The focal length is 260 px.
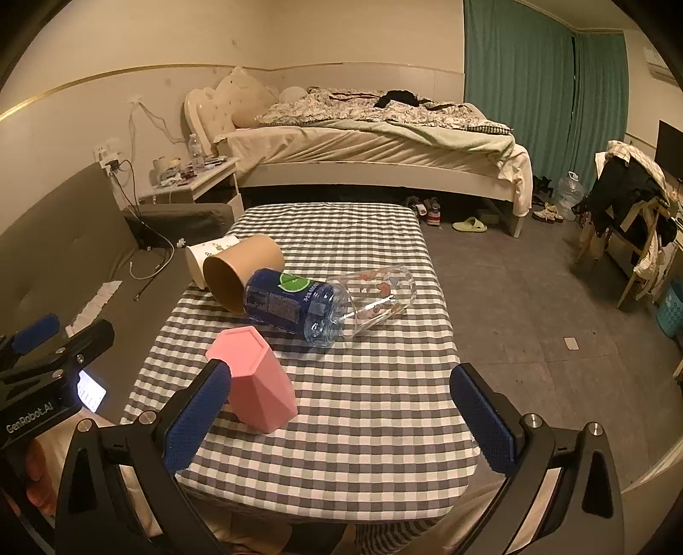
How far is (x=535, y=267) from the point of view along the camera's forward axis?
4.059ft

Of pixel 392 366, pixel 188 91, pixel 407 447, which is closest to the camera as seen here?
pixel 407 447

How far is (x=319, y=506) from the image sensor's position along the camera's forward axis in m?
0.165

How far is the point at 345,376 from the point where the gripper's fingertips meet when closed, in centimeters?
15.2

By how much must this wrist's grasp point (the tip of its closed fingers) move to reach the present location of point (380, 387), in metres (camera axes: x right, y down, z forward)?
(0.039, 0.068, 0.128)

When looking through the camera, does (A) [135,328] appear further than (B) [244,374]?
Yes

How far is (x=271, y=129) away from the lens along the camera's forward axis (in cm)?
132.2

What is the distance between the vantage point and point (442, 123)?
1.199 meters

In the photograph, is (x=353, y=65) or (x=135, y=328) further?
(x=353, y=65)

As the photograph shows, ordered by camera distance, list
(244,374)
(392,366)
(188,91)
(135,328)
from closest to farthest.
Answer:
(244,374) → (392,366) → (135,328) → (188,91)

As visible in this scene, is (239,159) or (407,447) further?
(239,159)

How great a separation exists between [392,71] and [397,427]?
9.763ft

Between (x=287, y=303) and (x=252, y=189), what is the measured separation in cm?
165.4

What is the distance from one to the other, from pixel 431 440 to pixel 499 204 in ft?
6.400

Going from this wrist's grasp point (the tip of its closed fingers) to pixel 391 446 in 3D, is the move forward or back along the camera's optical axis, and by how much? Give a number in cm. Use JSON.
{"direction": "forward", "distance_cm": 8.0}

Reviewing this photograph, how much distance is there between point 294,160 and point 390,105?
2.735 feet

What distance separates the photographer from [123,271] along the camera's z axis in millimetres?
763

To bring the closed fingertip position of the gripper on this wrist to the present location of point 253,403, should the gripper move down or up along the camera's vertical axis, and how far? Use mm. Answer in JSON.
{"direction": "down", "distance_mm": 57}

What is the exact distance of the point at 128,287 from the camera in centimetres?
69.6

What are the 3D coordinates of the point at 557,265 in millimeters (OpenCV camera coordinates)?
(1384, -137, 1262)

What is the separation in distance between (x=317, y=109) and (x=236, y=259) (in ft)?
4.876

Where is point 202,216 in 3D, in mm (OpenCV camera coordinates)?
(-487, -247, 809)

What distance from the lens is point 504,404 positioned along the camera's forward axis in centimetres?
7.0

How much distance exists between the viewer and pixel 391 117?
1260 millimetres

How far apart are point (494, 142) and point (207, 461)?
1.659 metres

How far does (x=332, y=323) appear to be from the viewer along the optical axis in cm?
28.3

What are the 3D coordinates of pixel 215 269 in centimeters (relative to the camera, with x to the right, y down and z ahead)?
(-17.3, -2.4, 33.3)
